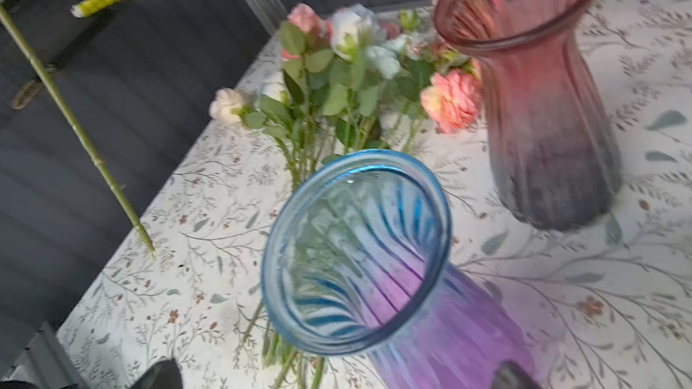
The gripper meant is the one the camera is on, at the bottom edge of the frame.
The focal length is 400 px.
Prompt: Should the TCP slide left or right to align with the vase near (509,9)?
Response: right

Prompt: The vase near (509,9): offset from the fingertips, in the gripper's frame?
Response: right by 12.8 cm, up by 4.5 cm and forward by 23.6 cm

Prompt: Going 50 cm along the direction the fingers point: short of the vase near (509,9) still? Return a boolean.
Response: false

